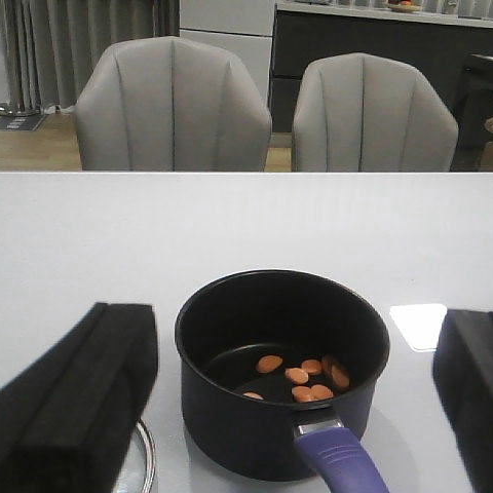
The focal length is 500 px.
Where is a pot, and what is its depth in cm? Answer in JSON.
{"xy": [252, 315], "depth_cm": 48.8}
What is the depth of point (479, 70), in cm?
219.9
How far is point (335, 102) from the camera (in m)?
1.374
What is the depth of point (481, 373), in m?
0.087
